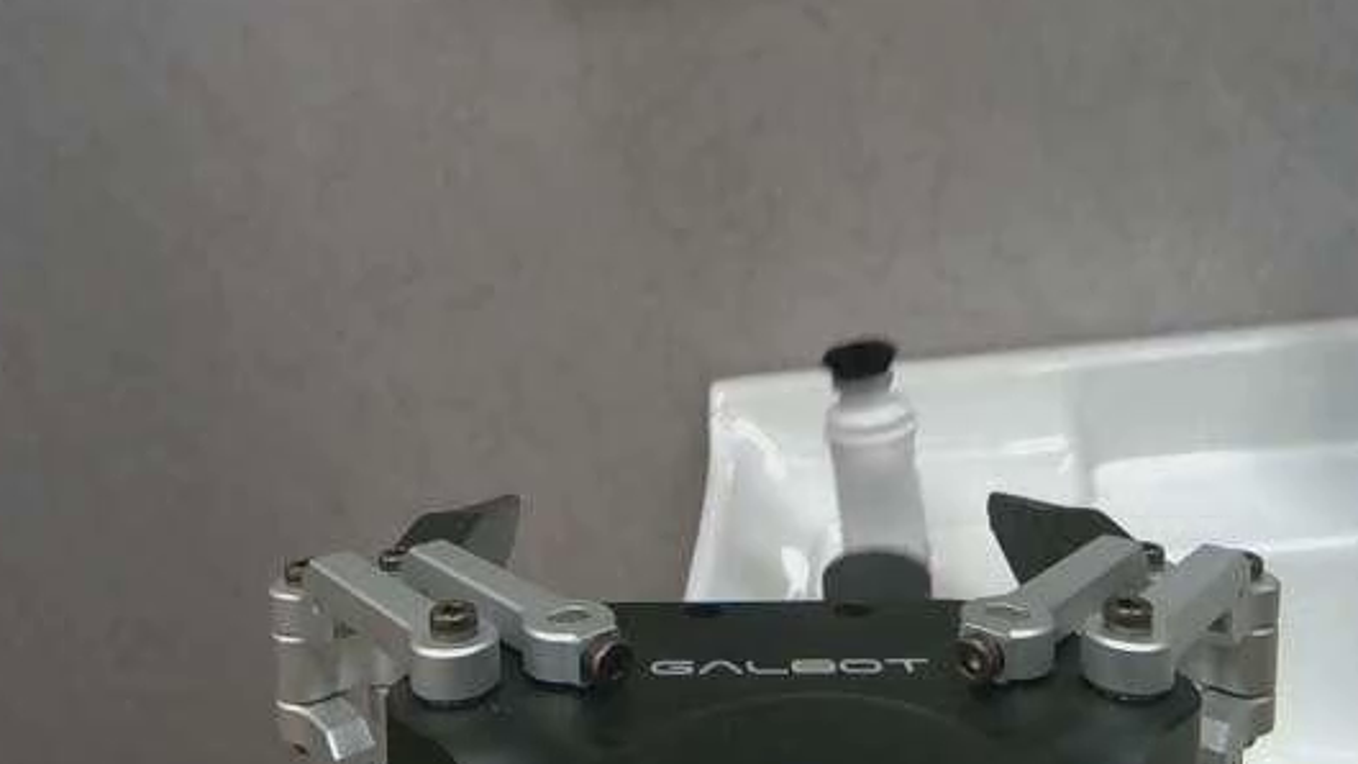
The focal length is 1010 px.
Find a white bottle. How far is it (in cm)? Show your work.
Pixel: (867, 421)
Edge pixels: (830, 457), (912, 449)
Size in the image = sqrt((912 - 830)^2 + (457 - 449)^2) = 82 px
True size ≈ 3.5 cm
Distance = focal length * true size / size in the image = 1010 * 3.5 / 82 = 43.1 cm
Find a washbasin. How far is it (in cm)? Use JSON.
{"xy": [1208, 437], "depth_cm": 59.0}
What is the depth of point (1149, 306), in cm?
60.2
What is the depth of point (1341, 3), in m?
0.546
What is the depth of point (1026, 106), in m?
0.575
